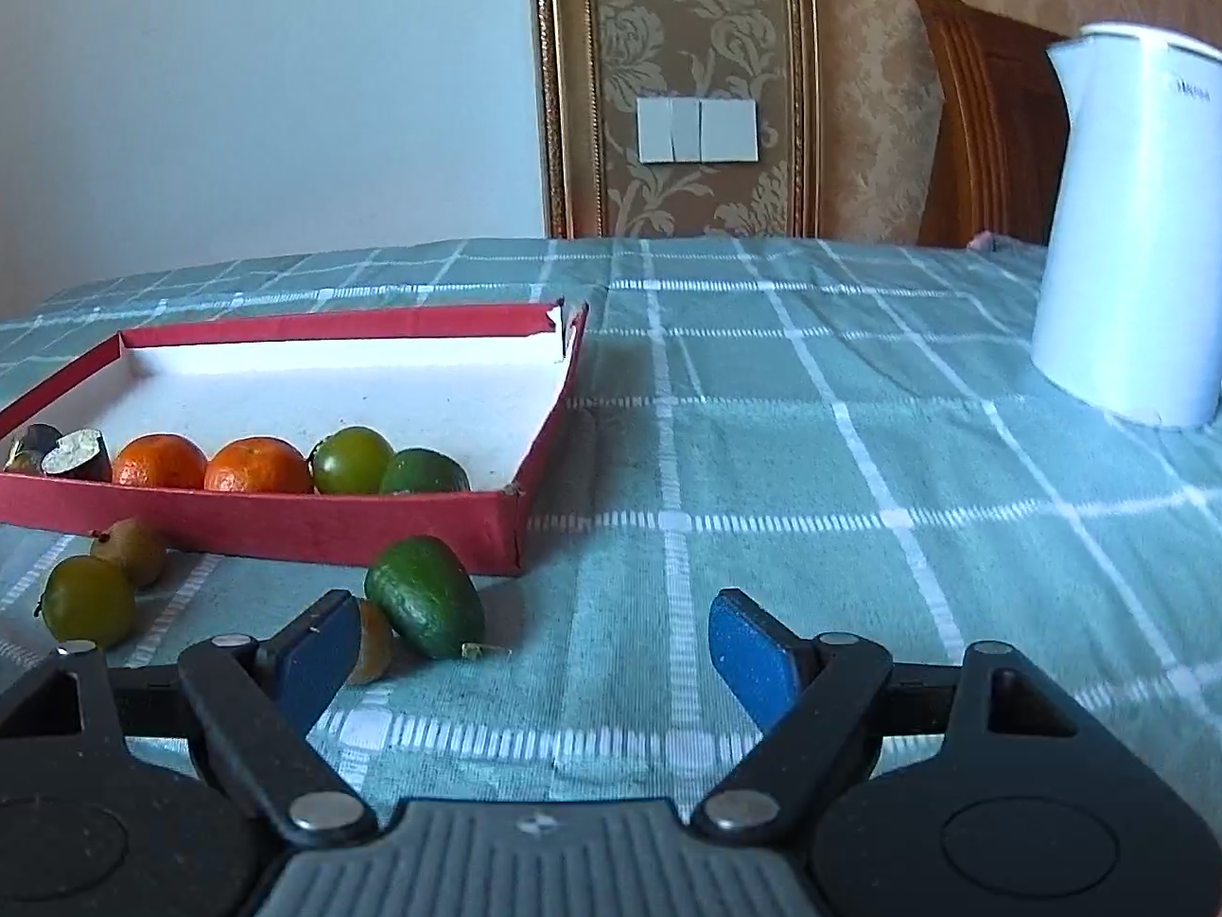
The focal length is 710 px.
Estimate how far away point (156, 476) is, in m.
0.260
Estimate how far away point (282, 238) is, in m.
0.931
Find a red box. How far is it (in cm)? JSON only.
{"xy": [477, 385], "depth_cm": 38.1}
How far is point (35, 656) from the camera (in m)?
0.204
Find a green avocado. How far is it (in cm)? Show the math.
Position in the image: (419, 581)
Opposite edges: (387, 548), (468, 643)
Apparent size = sqrt((468 - 387)^2 + (643 - 548)^2) = 125 px
True size ≈ 3.9 cm
Depth = focal length * true size / apparent size = 710 * 3.9 / 125 = 22.2 cm
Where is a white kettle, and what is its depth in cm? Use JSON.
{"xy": [1139, 343], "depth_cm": 29.5}
